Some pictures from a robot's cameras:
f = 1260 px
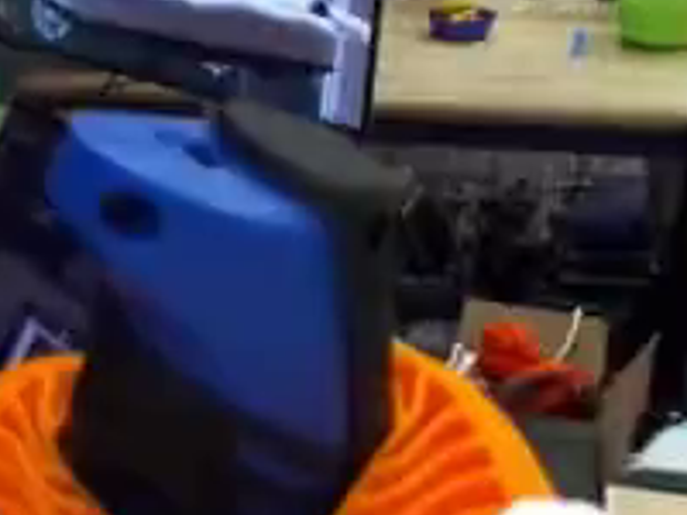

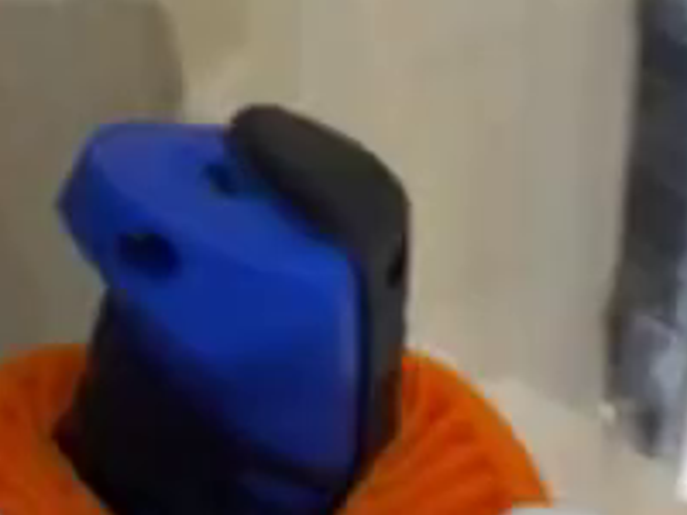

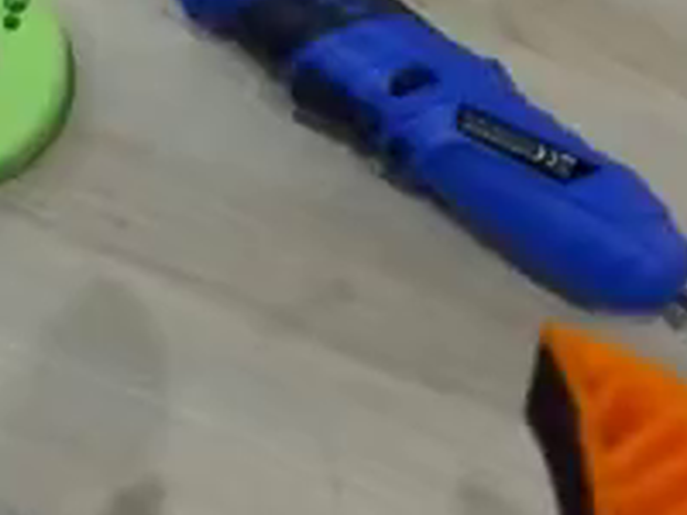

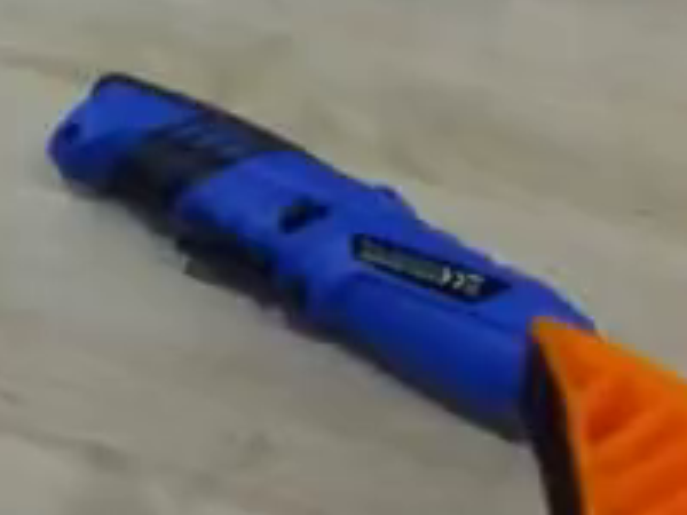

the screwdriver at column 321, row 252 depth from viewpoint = 0.4 m
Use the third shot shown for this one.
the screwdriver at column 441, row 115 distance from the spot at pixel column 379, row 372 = 0.1 m
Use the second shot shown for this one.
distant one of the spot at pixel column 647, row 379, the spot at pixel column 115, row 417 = the spot at pixel column 647, row 379
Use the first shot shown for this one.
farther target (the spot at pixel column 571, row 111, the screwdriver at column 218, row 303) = the spot at pixel column 571, row 111
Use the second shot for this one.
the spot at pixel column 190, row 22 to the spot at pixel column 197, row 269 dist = 0.1 m
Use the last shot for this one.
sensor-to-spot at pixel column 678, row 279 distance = 0.5 m
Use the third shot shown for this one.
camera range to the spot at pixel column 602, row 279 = 0.4 m
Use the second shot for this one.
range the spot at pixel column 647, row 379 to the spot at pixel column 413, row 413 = 0.2 m
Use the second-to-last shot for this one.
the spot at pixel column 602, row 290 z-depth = 0.4 m
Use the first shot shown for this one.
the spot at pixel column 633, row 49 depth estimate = 2.5 m
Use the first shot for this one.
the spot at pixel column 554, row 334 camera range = 1.3 m
